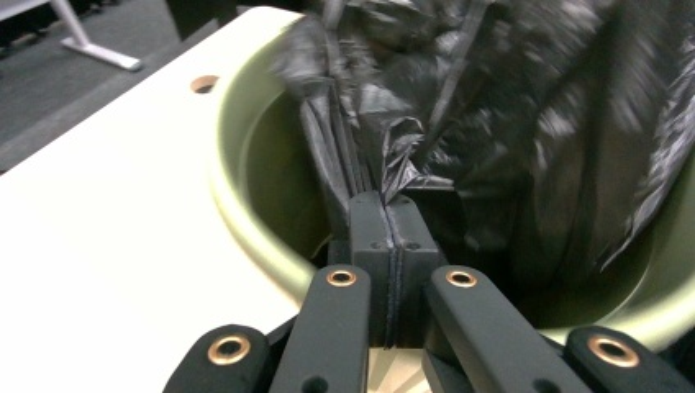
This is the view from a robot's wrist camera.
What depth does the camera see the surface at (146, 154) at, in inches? Its depth is about 16.0 inches.
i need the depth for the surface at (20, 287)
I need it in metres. The surface at (20, 287) sits about 0.303 metres away.
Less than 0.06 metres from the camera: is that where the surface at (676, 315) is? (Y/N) N.
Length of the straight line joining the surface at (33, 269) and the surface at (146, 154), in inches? Estimated: 6.1 inches.
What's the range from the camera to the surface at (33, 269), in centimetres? That's 31.4 centimetres.
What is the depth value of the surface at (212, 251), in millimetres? Around 328 millimetres.
